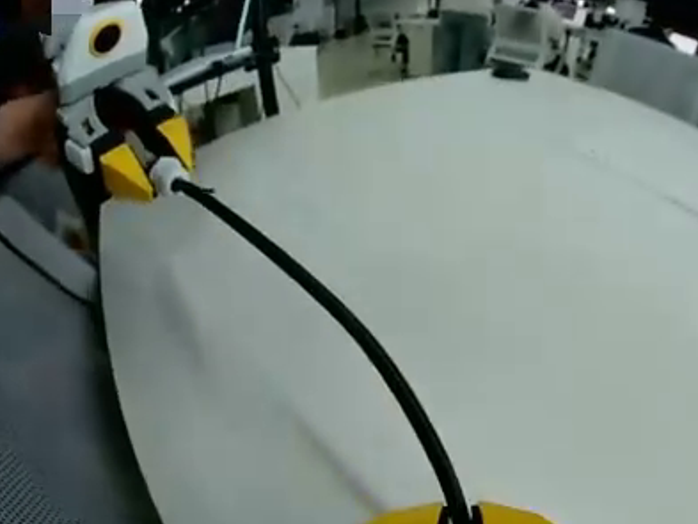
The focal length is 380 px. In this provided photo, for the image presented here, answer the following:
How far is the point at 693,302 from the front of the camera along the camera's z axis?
211 mm

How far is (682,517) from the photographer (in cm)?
10.0

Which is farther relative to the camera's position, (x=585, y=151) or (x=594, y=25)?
(x=594, y=25)

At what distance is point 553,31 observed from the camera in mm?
2362

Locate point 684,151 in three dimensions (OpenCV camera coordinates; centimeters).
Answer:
(60.9, -25.0, 48.3)

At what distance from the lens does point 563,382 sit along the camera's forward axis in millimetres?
186

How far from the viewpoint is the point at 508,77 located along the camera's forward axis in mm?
840

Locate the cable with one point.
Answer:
(347, 315)

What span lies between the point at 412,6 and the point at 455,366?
5.762m

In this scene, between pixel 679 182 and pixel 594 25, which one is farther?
pixel 594 25

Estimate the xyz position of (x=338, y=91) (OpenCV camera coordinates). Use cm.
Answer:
(-20.5, -185.0, 380.8)

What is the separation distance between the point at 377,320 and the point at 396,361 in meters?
0.037

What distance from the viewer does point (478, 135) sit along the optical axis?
50.2 cm

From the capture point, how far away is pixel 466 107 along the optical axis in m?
0.625

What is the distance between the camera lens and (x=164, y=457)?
19.0 centimetres

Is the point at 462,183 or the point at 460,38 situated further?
the point at 460,38

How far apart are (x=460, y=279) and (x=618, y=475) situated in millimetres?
174

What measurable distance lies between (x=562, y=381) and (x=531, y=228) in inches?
6.53
